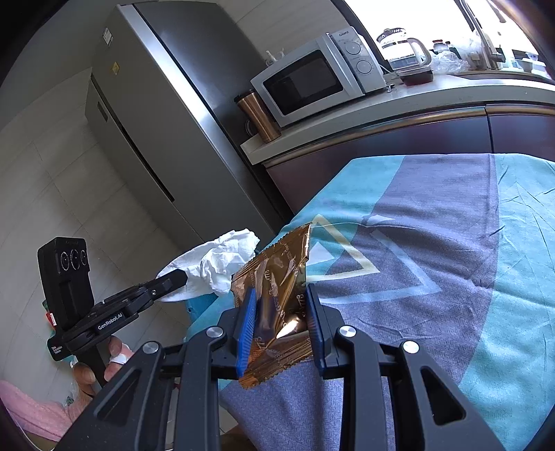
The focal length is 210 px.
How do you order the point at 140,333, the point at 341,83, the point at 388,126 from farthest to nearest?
the point at 140,333, the point at 341,83, the point at 388,126

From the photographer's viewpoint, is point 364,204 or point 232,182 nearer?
point 364,204

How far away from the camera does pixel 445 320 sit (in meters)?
0.117

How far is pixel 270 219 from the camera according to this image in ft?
2.593

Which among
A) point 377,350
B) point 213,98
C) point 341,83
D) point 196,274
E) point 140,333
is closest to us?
point 377,350

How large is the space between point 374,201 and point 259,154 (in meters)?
0.506

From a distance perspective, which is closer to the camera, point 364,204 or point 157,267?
point 364,204

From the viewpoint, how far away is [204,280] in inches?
7.70

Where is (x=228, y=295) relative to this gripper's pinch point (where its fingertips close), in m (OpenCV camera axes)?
(-0.073, 0.041, 0.163)

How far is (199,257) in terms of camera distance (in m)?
0.204

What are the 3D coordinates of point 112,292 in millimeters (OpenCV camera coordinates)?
(-1074, 335, 1034)

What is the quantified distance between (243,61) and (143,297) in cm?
105.3

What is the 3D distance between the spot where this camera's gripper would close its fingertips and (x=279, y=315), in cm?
2.3

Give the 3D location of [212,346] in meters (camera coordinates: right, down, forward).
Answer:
(-0.025, 0.040, 0.070)

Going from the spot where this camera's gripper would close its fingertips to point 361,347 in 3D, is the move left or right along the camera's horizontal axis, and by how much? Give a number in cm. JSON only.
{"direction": "right", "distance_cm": 2.9}

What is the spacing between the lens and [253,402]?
0.150m

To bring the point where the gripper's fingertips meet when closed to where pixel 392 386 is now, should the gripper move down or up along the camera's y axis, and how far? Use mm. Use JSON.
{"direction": "down", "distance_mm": 20}

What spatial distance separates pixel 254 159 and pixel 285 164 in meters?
0.116

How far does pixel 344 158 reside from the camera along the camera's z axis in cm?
55.3

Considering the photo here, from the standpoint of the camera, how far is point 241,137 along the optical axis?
70.0cm

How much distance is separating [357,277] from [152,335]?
5.059 ft

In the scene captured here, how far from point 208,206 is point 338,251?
0.747 m

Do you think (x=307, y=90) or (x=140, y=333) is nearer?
(x=307, y=90)

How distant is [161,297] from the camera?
0.192 meters

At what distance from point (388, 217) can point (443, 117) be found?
0.381 m

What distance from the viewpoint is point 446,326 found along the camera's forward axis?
113 millimetres

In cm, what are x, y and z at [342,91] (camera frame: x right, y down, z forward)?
(20.3, -47.8, 54.2)
